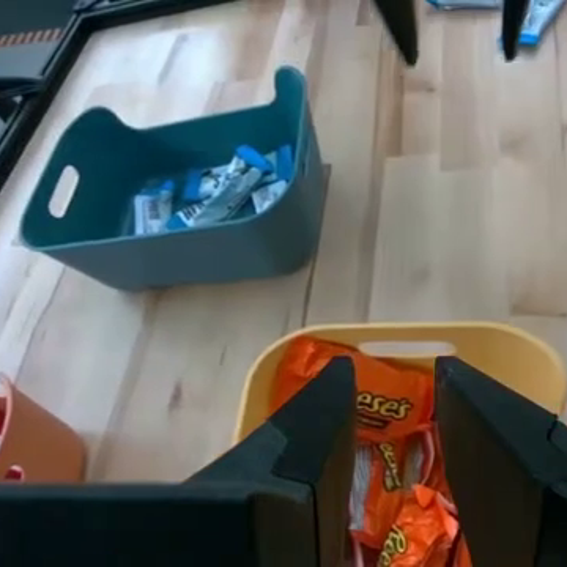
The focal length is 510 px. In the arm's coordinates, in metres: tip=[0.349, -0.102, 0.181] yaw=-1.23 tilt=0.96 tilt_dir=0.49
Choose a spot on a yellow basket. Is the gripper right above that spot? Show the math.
Yellow basket: at (504, 352)
Going straight down, the gripper lands at: (448, 525)
Offset right in the picture ≈ 0.036 m
Offset up in the picture ≈ 0.060 m
Picture right, in the arm's axes = (cos(yaw), sin(yaw)) = (cos(-1.23), sin(-1.23)) = (0.334, -0.942)
Picture up, in the arm's axes = (-sin(yaw), cos(yaw)) = (0.942, 0.334)
Move = offset right × picture right + offset up × picture up = 0.036 × (0.334, -0.942) + 0.060 × (0.942, 0.334) = (0.069, -0.014) m
New position = tip + move = (0.349, -0.102) + (0.069, -0.014) = (0.418, -0.116) m
Length of the move = √(0.069² + (-0.014)²) = 0.070 m
Lined up (within 0.02 m)? 0.070 ≥ 0.02, so no
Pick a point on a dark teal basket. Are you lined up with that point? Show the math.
Dark teal basket: at (259, 244)
Going straight down, the gripper lands at: (448, 525)
Offset right in the picture ≈ -0.097 m
Offset up in the picture ≈ 0.157 m
Picture right, in the arm's axes = (cos(yaw), sin(yaw)) = (cos(-1.23), sin(-1.23)) = (0.334, -0.942)
Picture up, in the arm's axes = (-sin(yaw), cos(yaw)) = (0.942, 0.334)
Move = offset right × picture right + offset up × picture up = -0.097 × (0.334, -0.942) + 0.157 × (0.942, 0.334) = (0.115, 0.144) m
New position = tip + move = (0.349, -0.102) + (0.115, 0.144) = (0.464, 0.042) m
Length of the move = √(0.115² + 0.144²) = 0.184 m
Lined up (within 0.02 m)? 0.184 ≥ 0.02, so no
